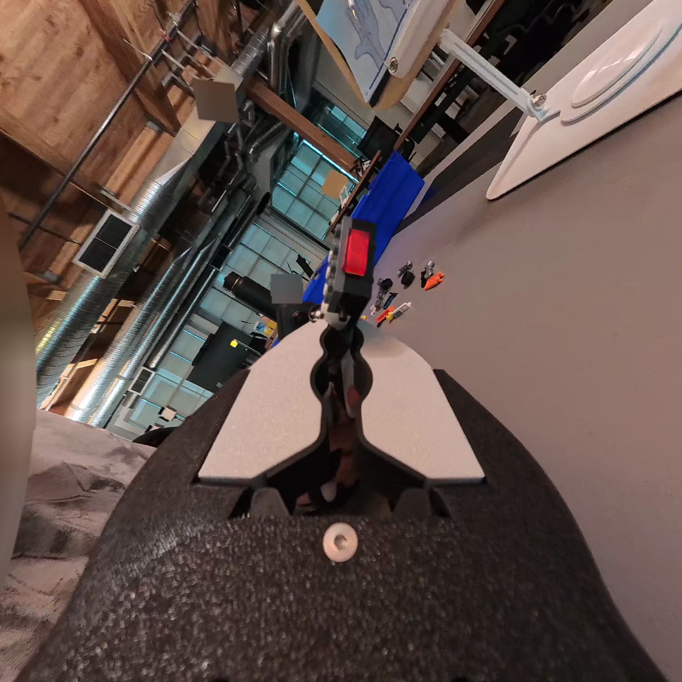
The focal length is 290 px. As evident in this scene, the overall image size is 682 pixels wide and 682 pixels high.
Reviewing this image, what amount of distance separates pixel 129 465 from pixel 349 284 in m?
0.317

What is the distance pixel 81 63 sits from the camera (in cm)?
259.7

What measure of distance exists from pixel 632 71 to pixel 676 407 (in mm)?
279

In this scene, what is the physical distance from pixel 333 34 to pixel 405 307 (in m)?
0.325

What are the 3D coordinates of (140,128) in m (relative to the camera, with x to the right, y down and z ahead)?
(-2.555, -2.709, 3.646)

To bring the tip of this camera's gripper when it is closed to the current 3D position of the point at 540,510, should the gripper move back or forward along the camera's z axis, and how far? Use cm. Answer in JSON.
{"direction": "back", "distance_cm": 8.7}

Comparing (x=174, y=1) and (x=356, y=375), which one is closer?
(x=356, y=375)

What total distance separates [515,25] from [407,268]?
5.276ft

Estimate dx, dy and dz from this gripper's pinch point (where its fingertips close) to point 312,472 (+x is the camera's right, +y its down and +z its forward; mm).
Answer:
(-7, 41, -72)

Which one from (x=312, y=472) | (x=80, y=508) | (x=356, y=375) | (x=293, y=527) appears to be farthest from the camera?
(x=80, y=508)

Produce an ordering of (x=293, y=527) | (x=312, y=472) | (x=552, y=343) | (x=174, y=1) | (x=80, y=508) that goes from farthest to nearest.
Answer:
(x=174, y=1)
(x=80, y=508)
(x=552, y=343)
(x=312, y=472)
(x=293, y=527)

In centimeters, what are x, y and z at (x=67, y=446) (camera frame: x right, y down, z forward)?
(-24.2, 9.4, 25.4)

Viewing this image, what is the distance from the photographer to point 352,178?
4587 millimetres

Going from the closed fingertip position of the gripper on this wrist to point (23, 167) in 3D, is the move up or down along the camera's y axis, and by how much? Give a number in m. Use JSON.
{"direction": "up", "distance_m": 1.594}

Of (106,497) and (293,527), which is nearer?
(293,527)

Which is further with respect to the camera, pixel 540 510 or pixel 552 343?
pixel 552 343

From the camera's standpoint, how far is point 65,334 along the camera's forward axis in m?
3.144

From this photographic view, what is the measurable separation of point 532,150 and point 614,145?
11.3 centimetres

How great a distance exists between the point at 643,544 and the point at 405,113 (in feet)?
19.649

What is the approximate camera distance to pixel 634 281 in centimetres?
14.6

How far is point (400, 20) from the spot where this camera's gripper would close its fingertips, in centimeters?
31.7

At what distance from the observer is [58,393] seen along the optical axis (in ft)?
14.105

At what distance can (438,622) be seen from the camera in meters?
0.041

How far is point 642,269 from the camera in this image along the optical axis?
146 millimetres

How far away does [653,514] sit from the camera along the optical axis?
0.325 feet

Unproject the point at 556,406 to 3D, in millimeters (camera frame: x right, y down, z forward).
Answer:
(111, 34, 147)

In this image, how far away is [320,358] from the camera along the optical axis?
10.0 cm
